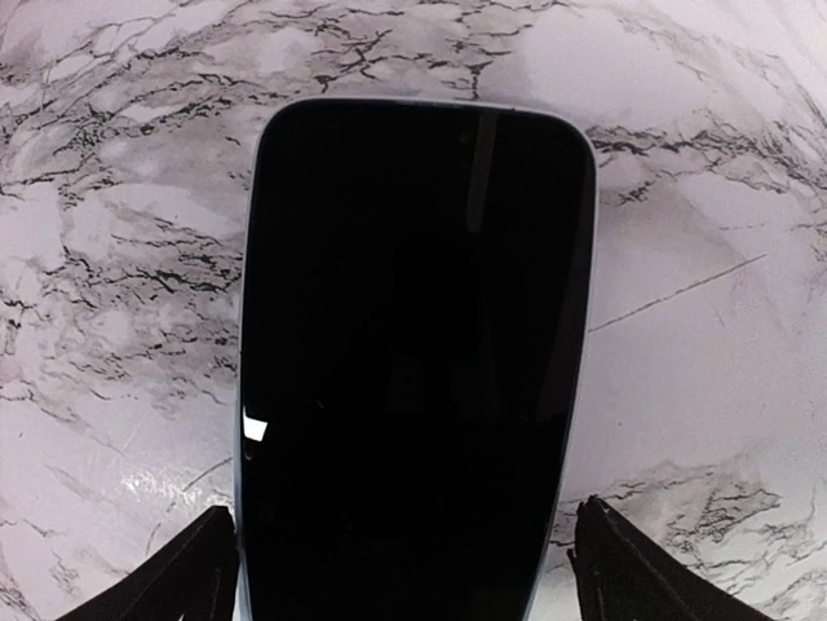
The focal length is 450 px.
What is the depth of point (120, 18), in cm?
11.0
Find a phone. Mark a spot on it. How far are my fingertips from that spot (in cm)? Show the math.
Where the fingertips would meet: at (407, 533), depth ≈ 9.4 cm
Phone: at (418, 264), depth ≈ 8.5 cm
Forward = object depth − fingertip depth = 8.5 − 9.4 = -0.9 cm
Right of the fingertips ≈ 0.2 cm
Down from the fingertips ≈ -6.0 cm
Total distance = √(forward² + right² + down²) = √((-0.9)² + 0.2² + (-6.0)²) = 6.1 cm
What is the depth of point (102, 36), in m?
0.11
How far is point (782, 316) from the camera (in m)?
0.11
